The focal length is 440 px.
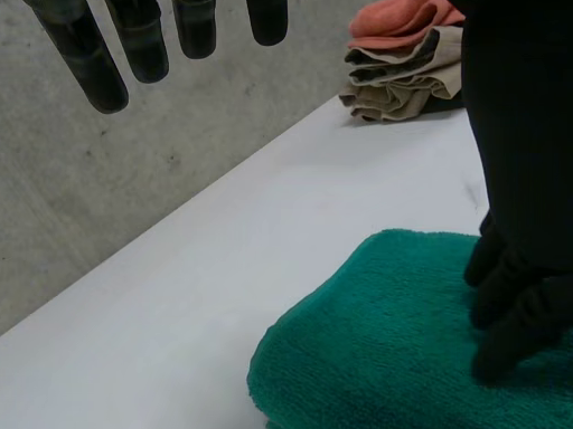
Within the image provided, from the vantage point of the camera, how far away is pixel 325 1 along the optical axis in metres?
0.935

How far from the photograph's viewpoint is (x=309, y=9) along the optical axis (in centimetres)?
91.1

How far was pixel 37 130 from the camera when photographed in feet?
2.031

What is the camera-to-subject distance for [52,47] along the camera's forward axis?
623 millimetres

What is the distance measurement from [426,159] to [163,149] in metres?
0.445

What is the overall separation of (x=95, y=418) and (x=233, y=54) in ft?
2.149

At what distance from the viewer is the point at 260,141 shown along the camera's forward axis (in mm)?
858

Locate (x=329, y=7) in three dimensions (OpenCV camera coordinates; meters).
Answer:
(0.093, -0.449, 0.943)

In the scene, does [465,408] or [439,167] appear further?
[439,167]

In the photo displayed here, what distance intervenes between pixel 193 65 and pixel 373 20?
32.5 centimetres

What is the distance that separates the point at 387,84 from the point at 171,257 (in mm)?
366

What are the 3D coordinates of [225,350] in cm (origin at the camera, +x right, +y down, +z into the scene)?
(-4.8, 10.7, 34.5)

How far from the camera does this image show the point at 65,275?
656 mm

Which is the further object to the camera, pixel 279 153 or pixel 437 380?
pixel 279 153

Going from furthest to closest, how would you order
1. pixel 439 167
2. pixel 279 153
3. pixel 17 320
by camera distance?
1. pixel 279 153
2. pixel 17 320
3. pixel 439 167

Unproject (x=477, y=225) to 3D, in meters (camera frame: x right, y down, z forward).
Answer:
(0.150, 0.008, 0.346)

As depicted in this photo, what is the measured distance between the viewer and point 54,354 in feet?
1.548

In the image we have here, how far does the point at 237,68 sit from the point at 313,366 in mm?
682

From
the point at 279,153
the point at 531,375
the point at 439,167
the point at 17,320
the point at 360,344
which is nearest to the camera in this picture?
the point at 531,375

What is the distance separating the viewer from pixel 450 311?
0.245 metres

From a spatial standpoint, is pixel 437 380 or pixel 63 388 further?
pixel 63 388

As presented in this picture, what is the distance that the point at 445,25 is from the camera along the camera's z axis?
1.698 feet

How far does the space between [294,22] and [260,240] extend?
0.582m
